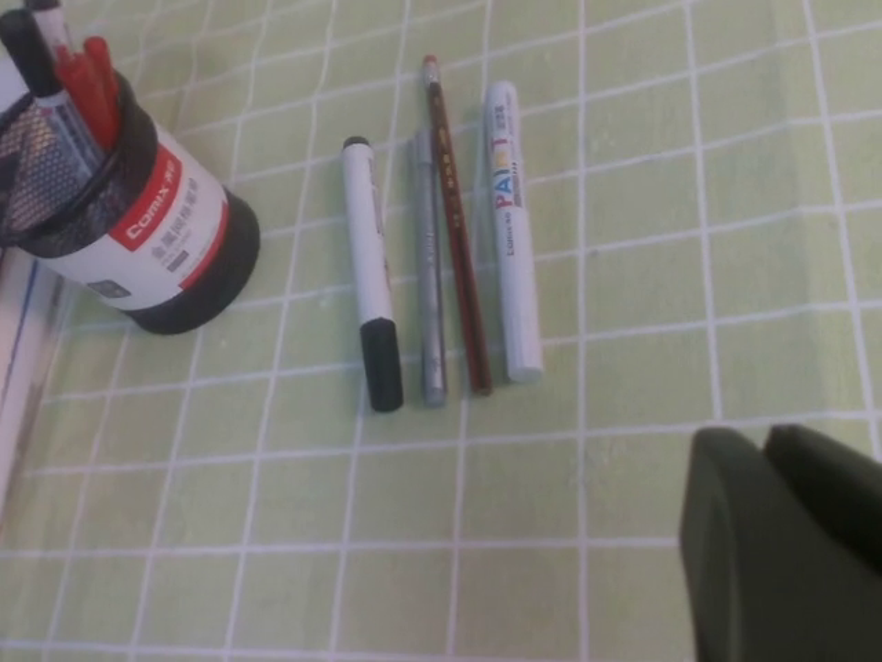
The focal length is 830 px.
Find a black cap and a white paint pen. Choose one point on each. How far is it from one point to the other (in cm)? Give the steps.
Black cap: at (378, 331), depth ~ 35.4 cm
White paint pen: at (503, 120), depth ~ 37.4 cm
Difference across the image ~ 11.0 cm
Depth difference = 37.4 - 35.4 = 2.0 cm
Distance = sqrt(difference across the image**2 + depth difference**2) = sqrt(11.0**2 + 2.0**2) = 11.2 cm
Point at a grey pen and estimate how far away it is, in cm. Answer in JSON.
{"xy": [421, 148], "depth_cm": 39.8}
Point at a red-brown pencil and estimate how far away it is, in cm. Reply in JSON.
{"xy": [458, 233], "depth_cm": 37.1}
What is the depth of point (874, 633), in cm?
6.9
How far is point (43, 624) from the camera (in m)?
0.378
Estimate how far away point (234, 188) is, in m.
0.453
